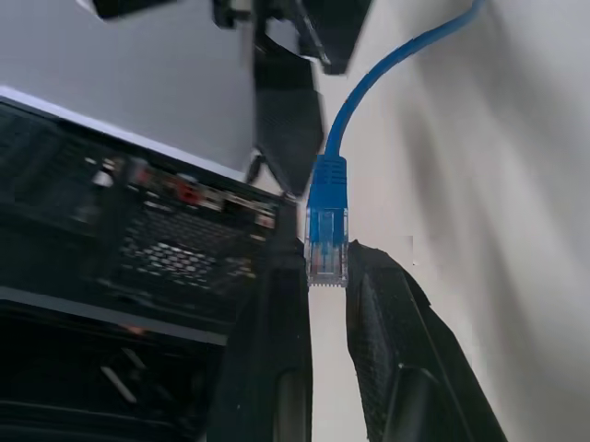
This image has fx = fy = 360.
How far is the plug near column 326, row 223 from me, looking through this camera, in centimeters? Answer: 8.8 centimeters.
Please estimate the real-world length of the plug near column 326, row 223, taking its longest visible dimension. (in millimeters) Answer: 34 millimeters.
